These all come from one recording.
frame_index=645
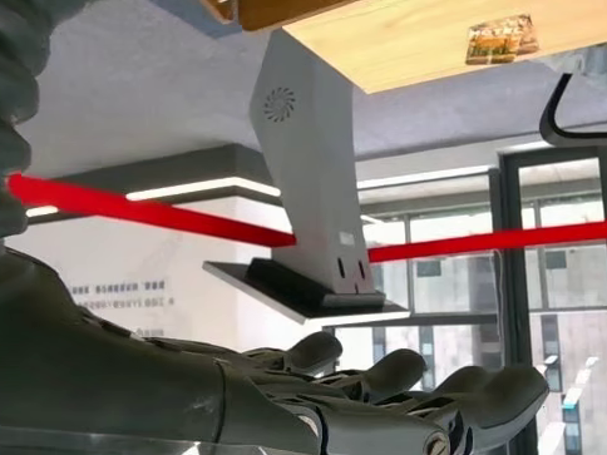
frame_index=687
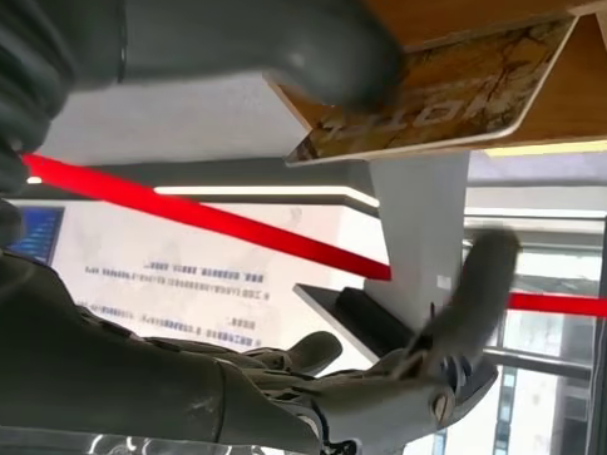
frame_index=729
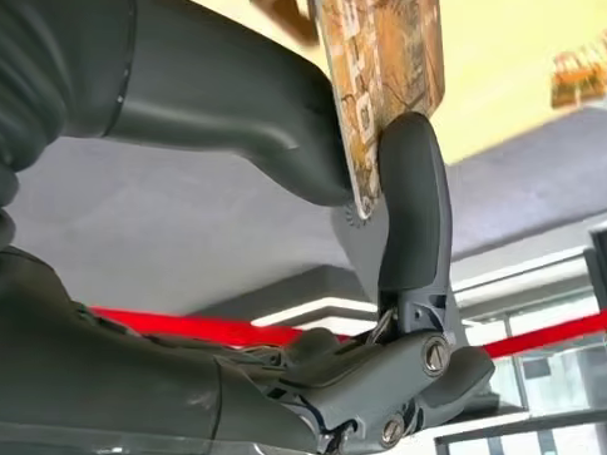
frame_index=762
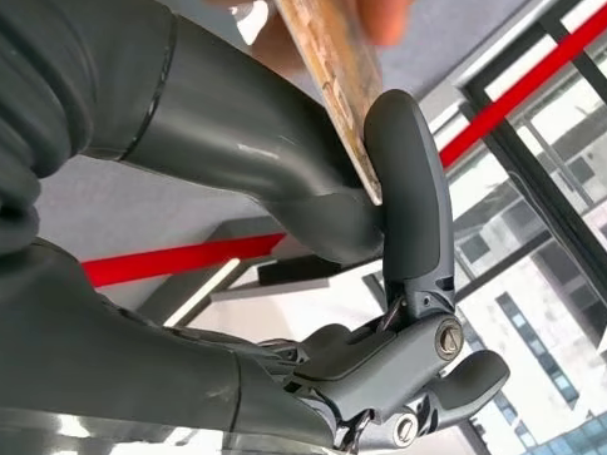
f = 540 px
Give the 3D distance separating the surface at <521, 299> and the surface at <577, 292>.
~39 centimeters.
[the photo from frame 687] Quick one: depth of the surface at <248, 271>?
~380 centimeters.
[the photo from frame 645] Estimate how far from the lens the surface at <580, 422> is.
~320 centimeters.
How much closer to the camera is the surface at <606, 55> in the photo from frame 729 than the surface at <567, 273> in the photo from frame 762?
290 centimeters.
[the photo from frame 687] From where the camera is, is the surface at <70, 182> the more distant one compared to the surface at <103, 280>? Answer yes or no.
No.
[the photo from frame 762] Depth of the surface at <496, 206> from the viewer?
~361 centimeters.
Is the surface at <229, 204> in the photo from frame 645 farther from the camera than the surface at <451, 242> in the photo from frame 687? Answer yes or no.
Yes.
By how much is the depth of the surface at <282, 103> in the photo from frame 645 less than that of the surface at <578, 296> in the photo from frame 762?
194 centimeters.
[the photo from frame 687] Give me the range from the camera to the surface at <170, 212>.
~93 centimeters.
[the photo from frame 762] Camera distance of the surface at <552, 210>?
~327 centimeters.
